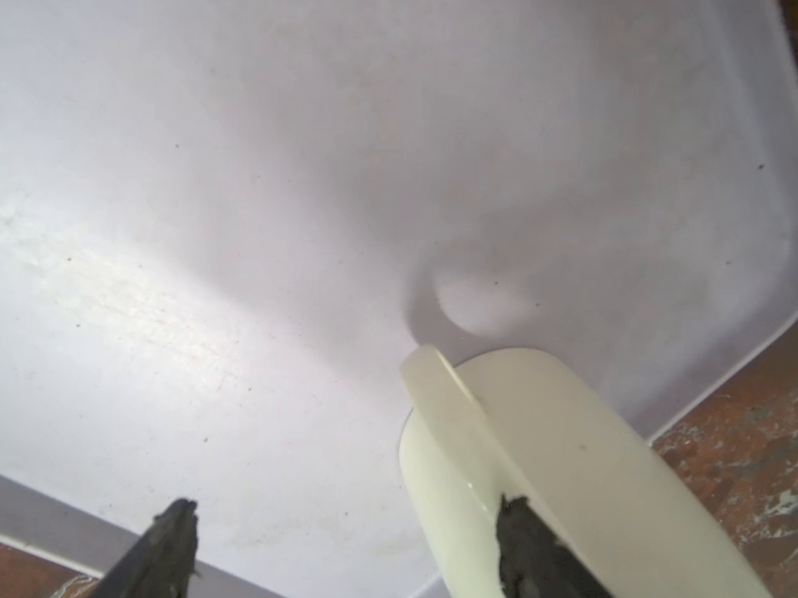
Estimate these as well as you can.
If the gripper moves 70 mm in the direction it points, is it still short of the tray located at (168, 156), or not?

No.

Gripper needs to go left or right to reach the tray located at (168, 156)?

left

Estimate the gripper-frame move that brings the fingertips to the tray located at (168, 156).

Left 45 mm, up 64 mm, forward 54 mm.

